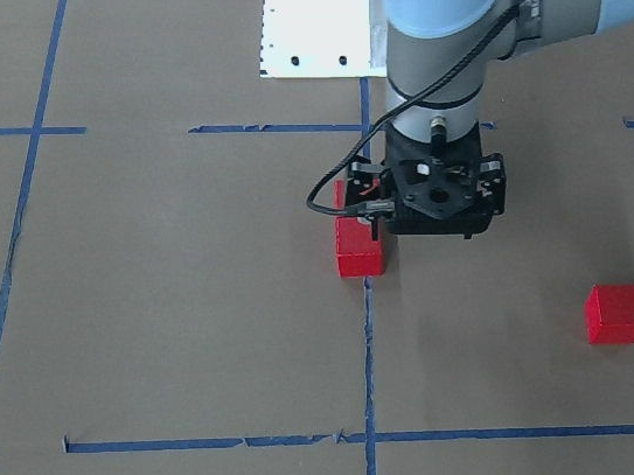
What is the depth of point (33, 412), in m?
0.83
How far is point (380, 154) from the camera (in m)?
0.98
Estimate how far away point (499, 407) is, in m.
0.85
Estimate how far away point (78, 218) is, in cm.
92.5
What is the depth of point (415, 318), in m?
0.89
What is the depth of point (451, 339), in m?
0.89
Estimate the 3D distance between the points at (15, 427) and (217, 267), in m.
0.27
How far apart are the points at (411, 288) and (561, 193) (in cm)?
22.4
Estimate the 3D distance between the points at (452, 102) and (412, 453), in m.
0.38
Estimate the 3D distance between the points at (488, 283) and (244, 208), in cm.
29.8
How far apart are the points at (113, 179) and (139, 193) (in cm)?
4.2
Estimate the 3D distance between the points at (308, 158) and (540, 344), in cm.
35.9
